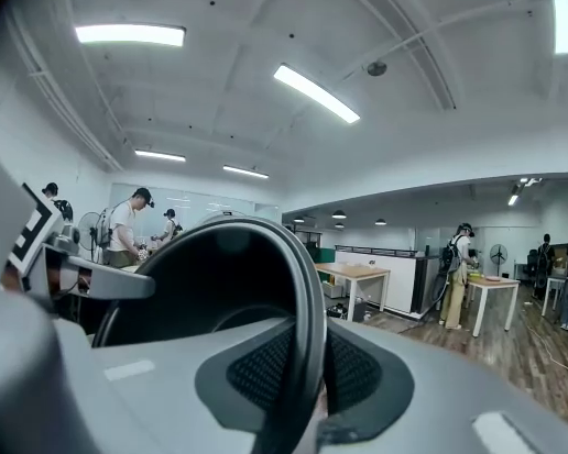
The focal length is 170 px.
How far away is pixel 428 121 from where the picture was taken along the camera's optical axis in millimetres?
1842

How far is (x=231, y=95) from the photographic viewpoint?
270.6 centimetres

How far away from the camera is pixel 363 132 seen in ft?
9.824

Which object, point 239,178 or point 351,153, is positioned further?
point 239,178

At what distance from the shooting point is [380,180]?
8.878 ft

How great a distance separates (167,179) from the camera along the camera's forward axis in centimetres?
483.5

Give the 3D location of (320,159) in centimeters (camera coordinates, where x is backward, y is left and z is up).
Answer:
(-427.7, -96.2, 183.3)

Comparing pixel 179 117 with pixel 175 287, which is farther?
pixel 179 117

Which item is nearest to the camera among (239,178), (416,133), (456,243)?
(456,243)

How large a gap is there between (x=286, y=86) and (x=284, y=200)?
394.3 centimetres

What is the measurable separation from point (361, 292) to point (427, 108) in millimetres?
3485

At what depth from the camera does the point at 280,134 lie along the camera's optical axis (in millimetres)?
3819

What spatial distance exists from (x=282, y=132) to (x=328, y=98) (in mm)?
2322

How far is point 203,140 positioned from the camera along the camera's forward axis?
410.5cm

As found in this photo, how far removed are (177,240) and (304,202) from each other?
4.842 meters

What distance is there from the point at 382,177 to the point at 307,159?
8.758 ft

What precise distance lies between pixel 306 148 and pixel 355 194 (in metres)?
1.969

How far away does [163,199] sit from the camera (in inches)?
190.67

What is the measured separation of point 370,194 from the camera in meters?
2.883

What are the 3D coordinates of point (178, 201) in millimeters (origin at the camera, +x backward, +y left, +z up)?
(-5028, 3400, 834)

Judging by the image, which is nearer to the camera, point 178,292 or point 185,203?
point 178,292

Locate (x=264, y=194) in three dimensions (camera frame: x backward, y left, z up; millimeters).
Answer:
(-5987, 702, 1188)

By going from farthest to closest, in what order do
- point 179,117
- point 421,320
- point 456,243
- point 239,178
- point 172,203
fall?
point 239,178, point 172,203, point 179,117, point 421,320, point 456,243
